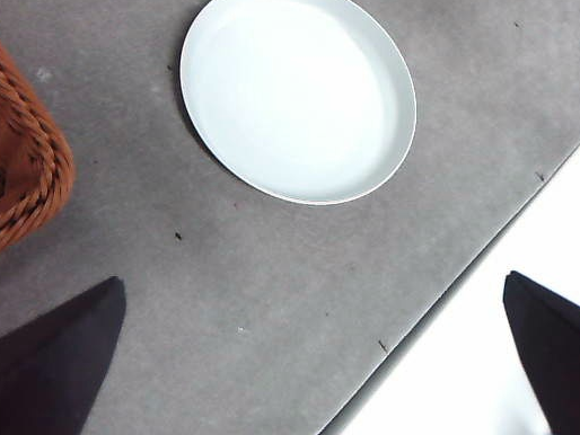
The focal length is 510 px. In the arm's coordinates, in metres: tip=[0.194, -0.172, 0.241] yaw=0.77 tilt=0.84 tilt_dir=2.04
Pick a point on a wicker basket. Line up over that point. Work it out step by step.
Wicker basket: at (10, 169)
Where the gripper would land: (206, 360)
Offset right in the image ~ -0.122 m
Offset up in the image ~ 0.096 m
Image right, in the arm's axes = (cos(yaw), sin(yaw)) = (cos(0.77), sin(0.77)) = (0.718, 0.696)
Image up, in the arm's axes = (-sin(yaw), cos(yaw)) = (-0.696, 0.718)
Move = offset right * image right + offset up * image up = -0.122 * (0.718, 0.696) + 0.096 * (-0.696, 0.718) = (-0.154, -0.016) m
Target = tip + move = (0.194, -0.172) + (-0.154, -0.016) = (0.040, -0.188) m
Distance to move = sqrt((-0.154)**2 + (-0.016)**2) = 0.155 m
Lined up to begin with (within 0.02 m)? 0.155 >= 0.02, so no
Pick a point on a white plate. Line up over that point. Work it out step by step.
White plate: at (297, 82)
Where the gripper would land: (206, 360)
Offset right in the image ~ 0.051 m
Offset up in the image ~ 0.203 m
Image right, in the arm's axes = (cos(yaw), sin(yaw)) = (cos(0.77), sin(0.77)) = (0.718, 0.696)
Image up, in the arm's axes = (-sin(yaw), cos(yaw)) = (-0.696, 0.718)
Move = offset right * image right + offset up * image up = 0.051 * (0.718, 0.696) + 0.203 * (-0.696, 0.718) = (-0.105, 0.181) m
Target = tip + move = (0.194, -0.172) + (-0.105, 0.181) = (0.089, 0.009) m
Distance to move = sqrt((-0.105)**2 + 0.181**2) = 0.209 m
Lined up to begin with (within 0.02 m)? 0.209 >= 0.02, so no
